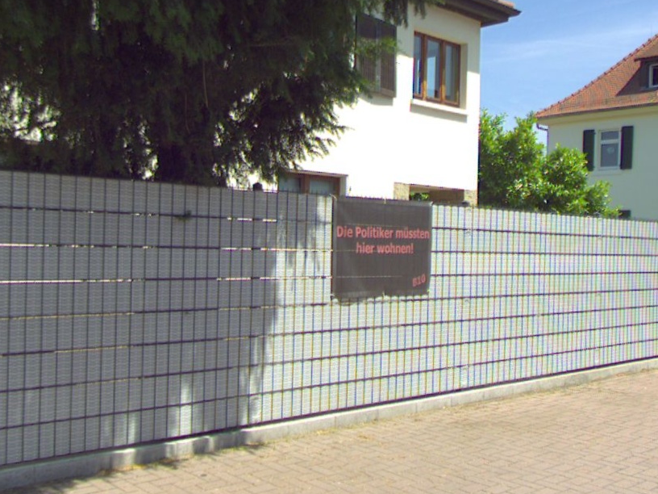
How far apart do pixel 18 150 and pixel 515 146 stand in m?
16.1

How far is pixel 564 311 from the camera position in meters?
8.73

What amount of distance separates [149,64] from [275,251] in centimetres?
170

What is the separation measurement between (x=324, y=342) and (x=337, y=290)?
0.41 m

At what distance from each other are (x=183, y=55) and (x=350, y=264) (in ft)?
7.75

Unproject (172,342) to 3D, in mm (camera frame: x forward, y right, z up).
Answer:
(5109, -1024, -599)

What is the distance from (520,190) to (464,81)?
4.02 metres

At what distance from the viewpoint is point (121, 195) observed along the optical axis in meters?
4.81

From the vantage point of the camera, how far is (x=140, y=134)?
5123 millimetres

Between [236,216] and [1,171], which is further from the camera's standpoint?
[236,216]

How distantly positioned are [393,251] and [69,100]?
314 centimetres

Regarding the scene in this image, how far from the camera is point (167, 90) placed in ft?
15.7

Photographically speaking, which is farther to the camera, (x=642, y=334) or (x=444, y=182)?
(x=444, y=182)

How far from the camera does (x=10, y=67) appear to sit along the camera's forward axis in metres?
4.06

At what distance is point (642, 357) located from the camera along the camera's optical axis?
1013 centimetres

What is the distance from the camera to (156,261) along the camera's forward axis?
5038mm

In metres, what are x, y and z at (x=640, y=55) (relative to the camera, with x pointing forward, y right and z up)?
(37.51, 13.60, 8.19)

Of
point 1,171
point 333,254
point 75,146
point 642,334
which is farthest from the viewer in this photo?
point 642,334

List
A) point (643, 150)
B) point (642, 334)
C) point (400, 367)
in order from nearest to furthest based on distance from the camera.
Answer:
1. point (400, 367)
2. point (642, 334)
3. point (643, 150)

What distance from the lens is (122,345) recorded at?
193 inches

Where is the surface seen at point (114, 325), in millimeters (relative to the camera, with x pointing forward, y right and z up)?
(4813, -1324, -469)

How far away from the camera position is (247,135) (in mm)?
5521

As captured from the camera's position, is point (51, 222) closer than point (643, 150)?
Yes
